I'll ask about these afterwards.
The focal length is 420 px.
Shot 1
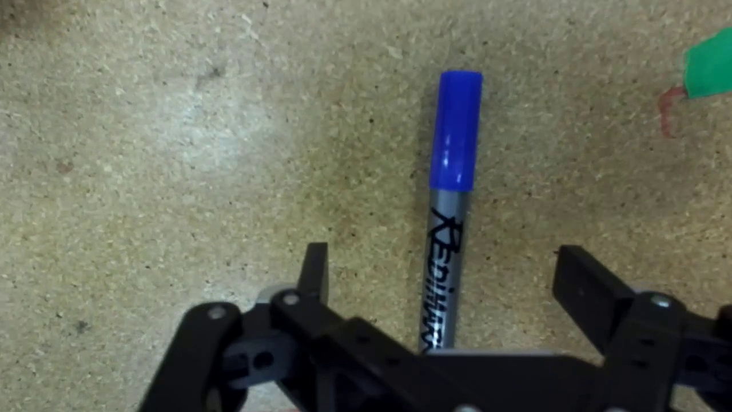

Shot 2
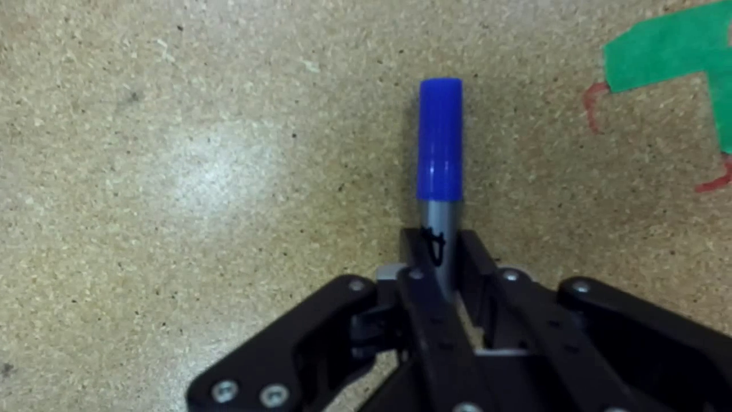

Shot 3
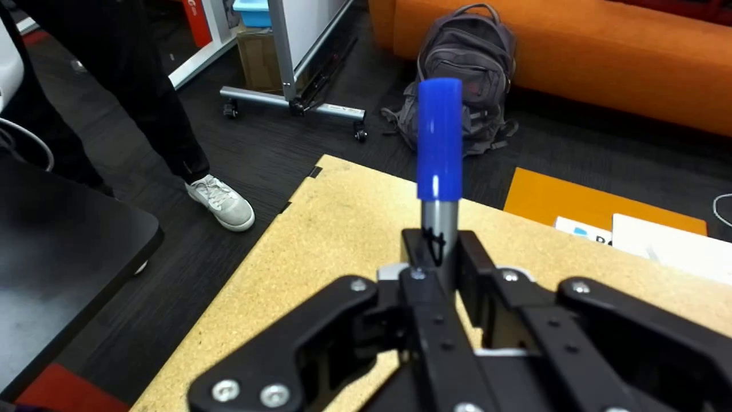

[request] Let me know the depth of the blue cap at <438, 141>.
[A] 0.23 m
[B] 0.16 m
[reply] B
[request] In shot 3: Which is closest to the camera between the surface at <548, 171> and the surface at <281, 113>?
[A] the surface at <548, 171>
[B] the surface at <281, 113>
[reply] A
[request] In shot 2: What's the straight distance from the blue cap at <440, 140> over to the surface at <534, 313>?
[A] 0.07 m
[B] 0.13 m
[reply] A
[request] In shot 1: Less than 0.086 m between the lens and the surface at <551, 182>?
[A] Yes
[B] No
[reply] B
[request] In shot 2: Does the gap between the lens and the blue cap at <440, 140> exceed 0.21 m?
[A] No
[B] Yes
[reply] A
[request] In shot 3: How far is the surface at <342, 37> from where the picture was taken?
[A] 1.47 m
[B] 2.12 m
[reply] B
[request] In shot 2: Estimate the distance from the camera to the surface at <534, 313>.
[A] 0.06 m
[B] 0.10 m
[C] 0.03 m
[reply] B
